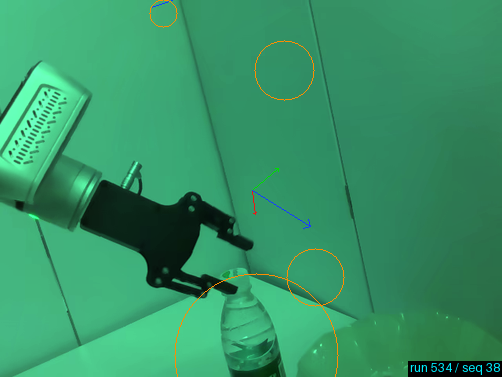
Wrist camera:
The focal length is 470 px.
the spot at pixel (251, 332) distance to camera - 49.2 centimetres.
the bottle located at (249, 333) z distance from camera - 49.2 centimetres.
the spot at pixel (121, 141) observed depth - 85.9 centimetres.
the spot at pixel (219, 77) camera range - 84.5 centimetres.
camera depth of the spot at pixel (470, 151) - 44.8 centimetres.
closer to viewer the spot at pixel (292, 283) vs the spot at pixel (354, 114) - The spot at pixel (354, 114).
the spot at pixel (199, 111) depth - 93.0 centimetres.
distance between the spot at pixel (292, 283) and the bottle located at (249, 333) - 36.6 centimetres.
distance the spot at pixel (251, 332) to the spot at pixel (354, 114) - 27.8 centimetres.
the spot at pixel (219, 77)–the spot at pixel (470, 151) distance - 50.4 centimetres.
